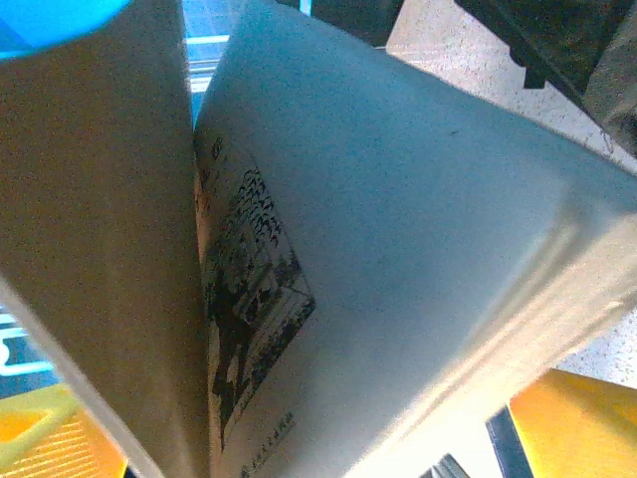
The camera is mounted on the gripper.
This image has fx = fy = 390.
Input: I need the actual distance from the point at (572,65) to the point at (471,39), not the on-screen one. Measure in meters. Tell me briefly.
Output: Estimated: 0.259 m.
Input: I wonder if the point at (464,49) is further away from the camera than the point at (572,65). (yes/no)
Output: Yes.
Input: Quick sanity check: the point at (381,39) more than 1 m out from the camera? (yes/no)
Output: No.
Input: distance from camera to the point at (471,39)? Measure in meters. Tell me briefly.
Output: Estimated at 0.402 m.
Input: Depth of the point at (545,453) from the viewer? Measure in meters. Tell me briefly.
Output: Looks like 0.080 m.
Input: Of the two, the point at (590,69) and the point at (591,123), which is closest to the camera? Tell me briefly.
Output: Should be the point at (590,69).
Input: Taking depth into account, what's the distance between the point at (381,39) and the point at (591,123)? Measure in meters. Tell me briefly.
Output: About 0.550 m.
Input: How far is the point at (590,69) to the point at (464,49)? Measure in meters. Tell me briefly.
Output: About 0.283 m apart.
